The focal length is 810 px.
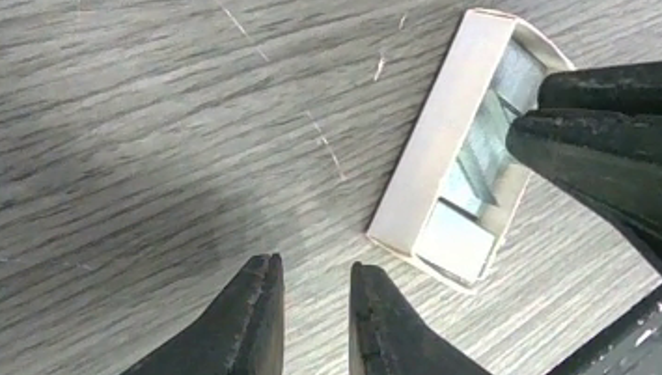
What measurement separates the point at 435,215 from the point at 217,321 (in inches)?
2.78

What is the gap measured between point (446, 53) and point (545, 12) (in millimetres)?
37

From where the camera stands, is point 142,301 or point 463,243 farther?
point 463,243

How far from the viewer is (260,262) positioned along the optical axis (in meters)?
0.146

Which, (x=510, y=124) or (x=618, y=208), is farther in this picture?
(x=510, y=124)

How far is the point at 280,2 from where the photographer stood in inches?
5.60

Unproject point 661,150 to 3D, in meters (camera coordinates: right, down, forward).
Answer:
(0.057, -0.006, 0.139)

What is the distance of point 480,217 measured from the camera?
180 mm

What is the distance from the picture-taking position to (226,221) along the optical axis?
14.8 centimetres

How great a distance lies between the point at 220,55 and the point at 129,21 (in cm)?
1.8

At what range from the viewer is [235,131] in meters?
0.144

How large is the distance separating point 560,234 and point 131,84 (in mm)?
148

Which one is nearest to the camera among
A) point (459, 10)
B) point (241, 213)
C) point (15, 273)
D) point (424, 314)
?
point (15, 273)

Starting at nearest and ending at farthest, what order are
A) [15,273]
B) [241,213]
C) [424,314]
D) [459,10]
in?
1. [15,273]
2. [241,213]
3. [459,10]
4. [424,314]

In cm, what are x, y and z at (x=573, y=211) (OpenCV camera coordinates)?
(7.0, 0.7, 23.4)

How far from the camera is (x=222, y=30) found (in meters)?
0.136

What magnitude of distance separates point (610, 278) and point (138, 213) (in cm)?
18.1

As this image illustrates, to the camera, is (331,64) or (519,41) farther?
(519,41)

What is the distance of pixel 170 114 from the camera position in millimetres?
133

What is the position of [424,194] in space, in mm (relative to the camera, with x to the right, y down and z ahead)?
(19, 1, 168)

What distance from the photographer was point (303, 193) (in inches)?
6.26

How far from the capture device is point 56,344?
132 millimetres

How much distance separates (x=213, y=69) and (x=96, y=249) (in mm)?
36
